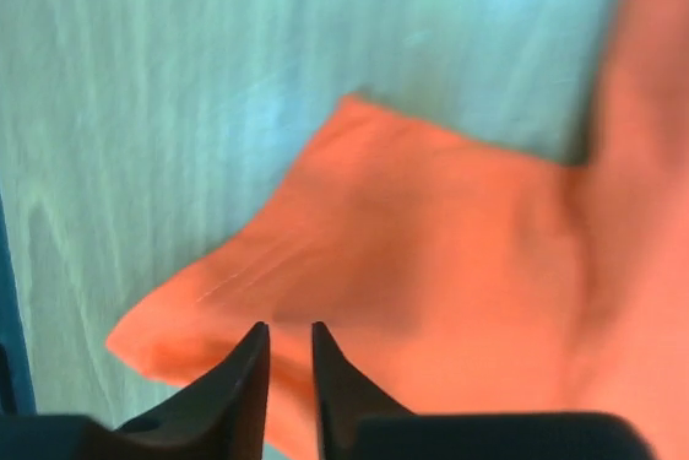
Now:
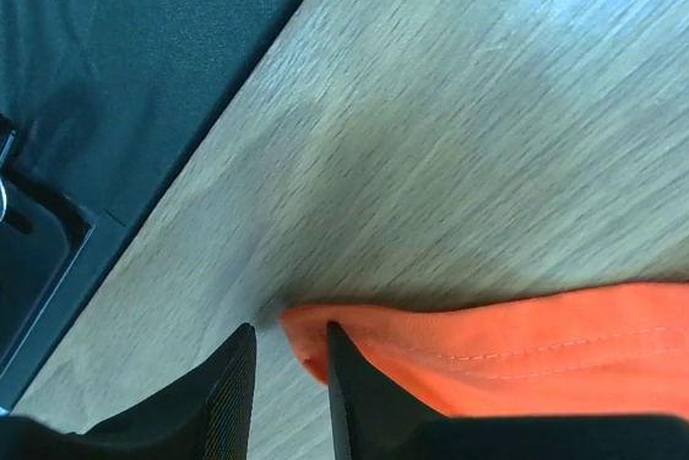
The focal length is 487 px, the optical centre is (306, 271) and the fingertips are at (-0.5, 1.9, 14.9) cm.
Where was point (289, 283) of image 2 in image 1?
[108, 318]
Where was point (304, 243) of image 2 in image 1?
[96, 289]
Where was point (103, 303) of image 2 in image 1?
[40, 390]
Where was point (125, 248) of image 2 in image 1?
[27, 347]
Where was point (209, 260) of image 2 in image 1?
[64, 330]
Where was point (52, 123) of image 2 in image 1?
out of view
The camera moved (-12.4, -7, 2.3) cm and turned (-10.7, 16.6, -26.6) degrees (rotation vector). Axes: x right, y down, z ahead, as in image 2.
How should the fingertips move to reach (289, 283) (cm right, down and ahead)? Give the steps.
Same point in image 1: (108, 318)
Lens distortion: small
Without the rotation = (108, 318) rotated by (10.7, -16.6, 26.6) degrees = (-63, 79)
Disparity in x = -63 - 289 = -352 px
Pixels from centre = -63 - 306 = -369 px
Depth = (focal length · move right - pixels from centre · move ahead) / disparity = (487 · (-12.4) - (-369) · 2.3) / (-352) = (-6038.8 - (-848.7)) / (-352) = -5190.1 / (-352) = 14.7 cm
Right of the camera = (x - centre x) · depth / focal length = (289 - 306) · 14.7 / 487 = -0.5 cm
Down from the camera = (y - centre y) · depth / focal length = (283 - 271) · 14.7 / 487 = 0.4 cm
Offset = (right, down, depth) - fingertips = (-0.5, 0.4, 14.7) - (-0.5, 1.9, 14.9) = (0.0, -1.5, -0.2) cm
If I closed now, would that point be between the fingertips? maybe
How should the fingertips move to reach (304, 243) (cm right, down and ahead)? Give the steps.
Same point in image 1: (96, 289)
Lens distortion: small
Without the rotation = (96, 289) rotated by (10.7, -16.6, 26.6) degrees = (-65, 38)
Disparity in x = -65 - 304 = -369 px
Pixels from centre = -65 - 306 = -371 px
Depth = (focal length · move right - pixels from centre · move ahead) / disparity = (487 · (-12.4) - (-371) · 2.3) / (-369) = (-6038.8 - (-853.3)) / (-369) = -5185.5 / (-369) = 14.1 cm
Right of the camera = (x - centre x) · depth / focal length = (304 - 306) · 14.1 / 487 = -0.1 cm
Down from the camera = (y - centre y) · depth / focal length = (243 - 271) · 14.1 / 487 = -0.8 cm
Offset = (right, down, depth) - fingertips = (-0.1, -0.8, 14.1) - (-0.5, 1.9, 14.9) = (0.4, -2.7, -0.8) cm
If I closed now, would that point be between the fingertips? no
